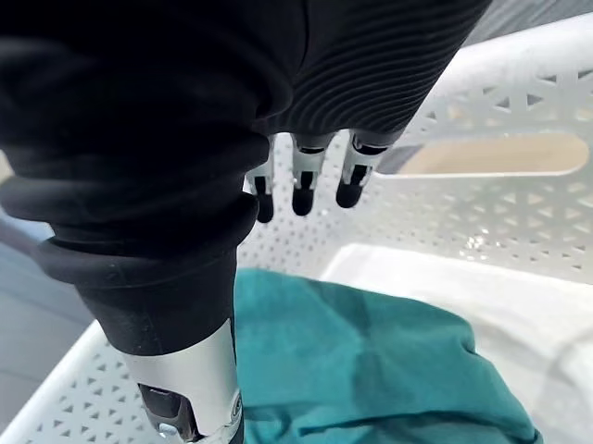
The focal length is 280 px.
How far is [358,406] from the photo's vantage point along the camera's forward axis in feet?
0.591

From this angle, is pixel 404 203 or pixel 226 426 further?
pixel 404 203

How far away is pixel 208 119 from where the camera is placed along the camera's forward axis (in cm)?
4.8

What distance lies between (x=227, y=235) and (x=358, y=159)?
0.093m

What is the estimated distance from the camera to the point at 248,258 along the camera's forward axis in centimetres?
26.9

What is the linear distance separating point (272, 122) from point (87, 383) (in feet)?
0.721

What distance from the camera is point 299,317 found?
23.9 centimetres

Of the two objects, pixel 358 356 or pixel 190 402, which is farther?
pixel 358 356

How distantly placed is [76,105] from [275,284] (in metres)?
0.233

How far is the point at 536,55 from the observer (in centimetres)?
12.7

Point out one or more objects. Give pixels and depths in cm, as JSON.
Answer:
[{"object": "teal cloth", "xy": [370, 362], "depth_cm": 19.6}, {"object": "basket wall", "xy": [520, 222], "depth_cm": 20.8}]

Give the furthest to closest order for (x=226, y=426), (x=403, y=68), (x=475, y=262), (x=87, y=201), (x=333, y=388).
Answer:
(x=475, y=262) → (x=333, y=388) → (x=226, y=426) → (x=403, y=68) → (x=87, y=201)

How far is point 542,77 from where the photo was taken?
13.0 cm

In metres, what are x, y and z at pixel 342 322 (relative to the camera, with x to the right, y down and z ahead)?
(0.043, 0.072, 0.228)

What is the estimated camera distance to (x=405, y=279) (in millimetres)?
284

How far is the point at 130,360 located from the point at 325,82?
0.084 m

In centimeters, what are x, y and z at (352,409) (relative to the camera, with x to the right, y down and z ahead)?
(4.0, 11.3, 18.0)

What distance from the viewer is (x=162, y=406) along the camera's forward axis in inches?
3.07
